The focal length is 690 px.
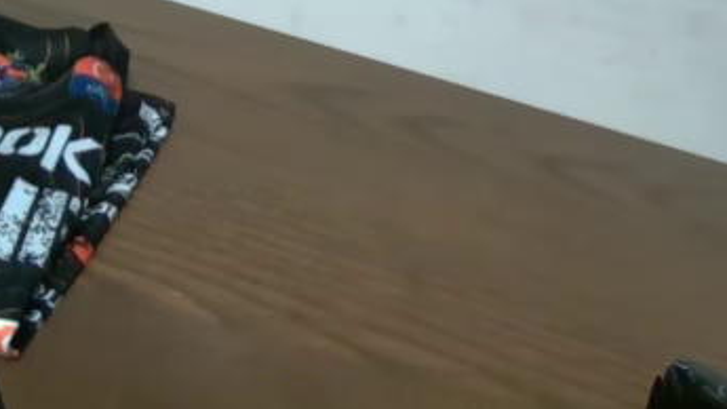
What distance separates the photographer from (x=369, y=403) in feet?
1.024

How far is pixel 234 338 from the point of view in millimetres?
318

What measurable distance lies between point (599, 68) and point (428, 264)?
30.6cm

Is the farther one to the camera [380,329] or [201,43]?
[201,43]

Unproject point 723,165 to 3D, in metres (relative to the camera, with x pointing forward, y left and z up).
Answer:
(0.651, -0.335, 0.037)

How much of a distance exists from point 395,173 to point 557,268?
12.2 centimetres

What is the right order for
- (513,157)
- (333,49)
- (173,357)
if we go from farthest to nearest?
(333,49) > (513,157) > (173,357)

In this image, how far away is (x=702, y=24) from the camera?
1.900 ft

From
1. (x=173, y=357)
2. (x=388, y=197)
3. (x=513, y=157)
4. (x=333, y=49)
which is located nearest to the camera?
(x=173, y=357)

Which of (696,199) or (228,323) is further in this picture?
(696,199)

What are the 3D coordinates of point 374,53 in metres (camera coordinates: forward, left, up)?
(0.612, -0.009, 0.136)

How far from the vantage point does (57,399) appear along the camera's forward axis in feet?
0.877

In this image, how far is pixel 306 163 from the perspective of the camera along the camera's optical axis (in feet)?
1.479

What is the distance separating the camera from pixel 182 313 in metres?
0.321

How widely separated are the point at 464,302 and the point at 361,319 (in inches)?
2.63

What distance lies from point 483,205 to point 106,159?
0.247 meters

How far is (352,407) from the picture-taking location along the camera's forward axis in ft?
1.011

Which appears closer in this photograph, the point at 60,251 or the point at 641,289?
the point at 60,251

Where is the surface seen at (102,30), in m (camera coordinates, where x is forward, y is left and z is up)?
(0.427, 0.169, 0.112)

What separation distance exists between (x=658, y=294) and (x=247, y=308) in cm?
27.0

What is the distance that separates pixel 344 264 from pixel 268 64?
23.1 centimetres

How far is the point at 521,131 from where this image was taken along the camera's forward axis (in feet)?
1.916

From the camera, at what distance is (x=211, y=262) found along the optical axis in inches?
13.84
